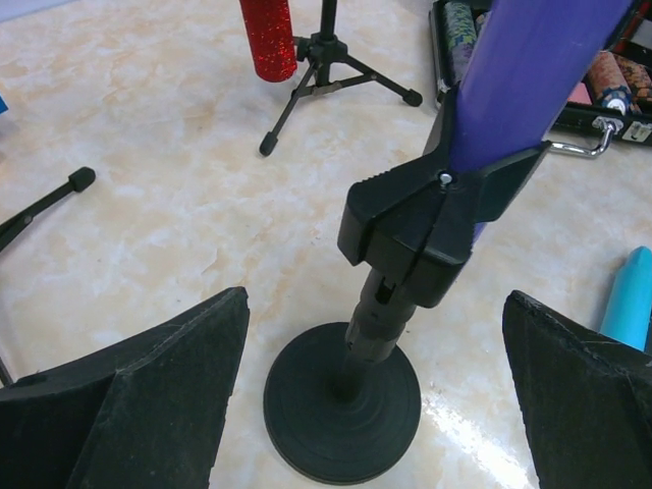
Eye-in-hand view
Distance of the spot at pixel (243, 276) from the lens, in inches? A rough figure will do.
Approx. 14 inches.
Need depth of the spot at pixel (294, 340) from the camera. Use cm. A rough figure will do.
Approx. 33 centimeters.
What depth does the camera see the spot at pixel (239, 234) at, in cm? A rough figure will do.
Approx. 39 centimeters.
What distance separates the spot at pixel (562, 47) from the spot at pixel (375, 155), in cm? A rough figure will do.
Approx. 34 centimeters.
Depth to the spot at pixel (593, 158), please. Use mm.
Approx. 481 millimeters.
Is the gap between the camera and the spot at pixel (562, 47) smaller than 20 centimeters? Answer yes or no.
Yes.
